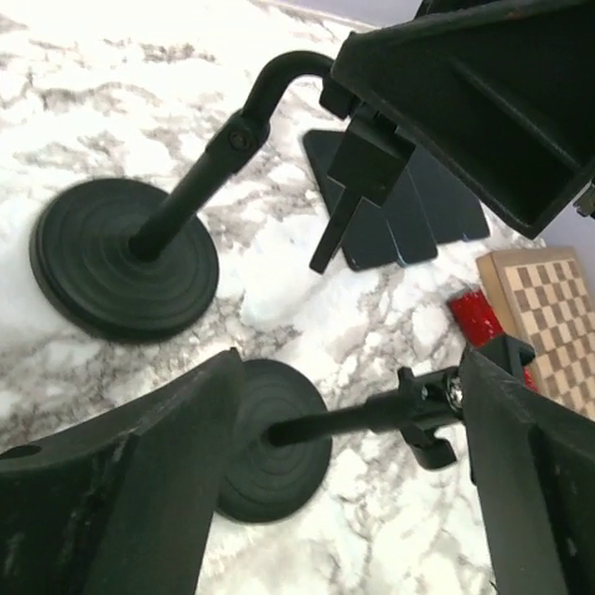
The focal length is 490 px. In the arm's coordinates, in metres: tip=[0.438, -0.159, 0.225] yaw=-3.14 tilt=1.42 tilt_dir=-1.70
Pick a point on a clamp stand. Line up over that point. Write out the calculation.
Clamp stand: pixel (123, 253)
Where the gripper would land: (131, 459)
Error right in the picture: about -0.039 m
Error up in the picture: about 0.115 m
Picture right, in the arm's axes = (cos(yaw), sin(yaw)) = (cos(-3.14), sin(-3.14)) = (-1.000, -0.002)
Picture up, in the arm's axes = (-sin(yaw), cos(yaw)) = (0.002, -1.000)
Move = error right * picture right + error up * picture up = -0.039 * (-1.000, -0.002) + 0.115 * (0.002, -1.000) = (0.039, -0.115) m
New position = tip + move = (0.438, -0.159) + (0.039, -0.115) = (0.477, -0.274) m
Length of the move = sqrt(0.039^2 + (-0.115)^2) = 0.121 m
Already lined up (within 0.02 m)? 0.121 >= 0.02, so no
